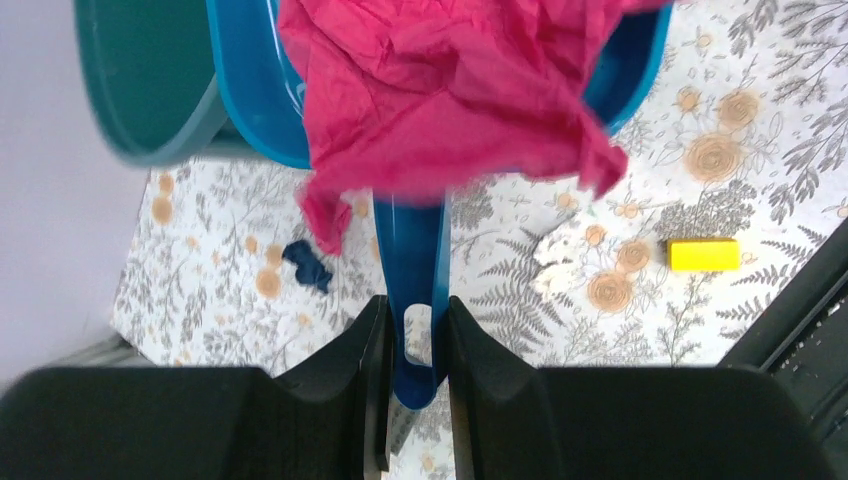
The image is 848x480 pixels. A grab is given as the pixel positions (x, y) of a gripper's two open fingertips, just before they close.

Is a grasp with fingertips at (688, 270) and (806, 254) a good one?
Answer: No

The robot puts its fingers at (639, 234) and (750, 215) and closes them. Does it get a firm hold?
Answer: No

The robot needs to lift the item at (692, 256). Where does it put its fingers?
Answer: [[698, 225], [698, 278]]

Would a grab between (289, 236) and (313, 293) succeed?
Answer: Yes

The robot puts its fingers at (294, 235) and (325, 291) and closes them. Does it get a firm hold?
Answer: Yes

